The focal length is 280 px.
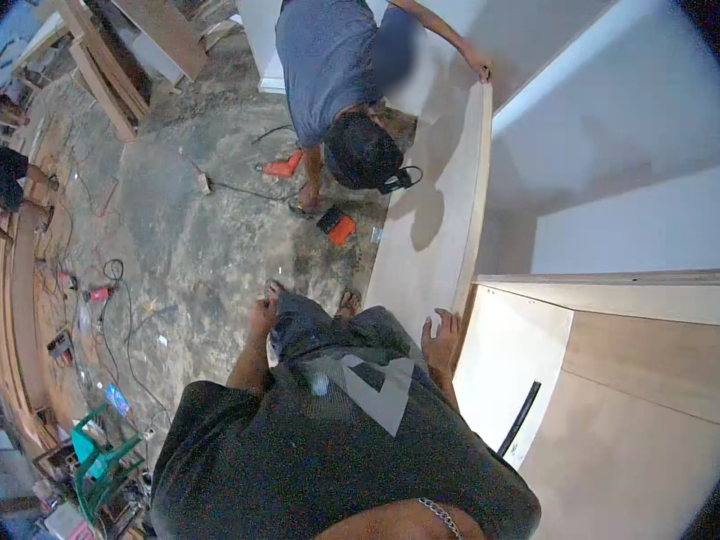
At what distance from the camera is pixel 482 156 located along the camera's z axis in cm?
64.2

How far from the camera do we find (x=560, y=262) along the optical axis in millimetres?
1177

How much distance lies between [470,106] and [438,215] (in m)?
0.38

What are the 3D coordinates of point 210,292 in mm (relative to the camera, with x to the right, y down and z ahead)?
(-808, 123, 1342)

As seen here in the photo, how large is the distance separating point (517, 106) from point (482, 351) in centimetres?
69.4

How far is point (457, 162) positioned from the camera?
0.78 meters

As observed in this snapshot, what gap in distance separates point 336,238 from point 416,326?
78.0 cm

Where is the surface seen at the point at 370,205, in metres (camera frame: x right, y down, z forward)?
(0.055, -0.341, 1.442)

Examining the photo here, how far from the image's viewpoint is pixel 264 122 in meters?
1.39

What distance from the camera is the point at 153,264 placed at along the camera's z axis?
130.9cm

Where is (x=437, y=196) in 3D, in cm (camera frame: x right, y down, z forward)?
(26.2, -24.9, 89.1)

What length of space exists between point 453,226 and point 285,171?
1023 mm

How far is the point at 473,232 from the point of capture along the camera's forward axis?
0.64 m

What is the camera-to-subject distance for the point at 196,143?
133.5 centimetres

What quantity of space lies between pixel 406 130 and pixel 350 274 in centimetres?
89.1

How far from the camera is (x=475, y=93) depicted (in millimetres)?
700

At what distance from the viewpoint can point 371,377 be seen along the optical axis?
34.7cm
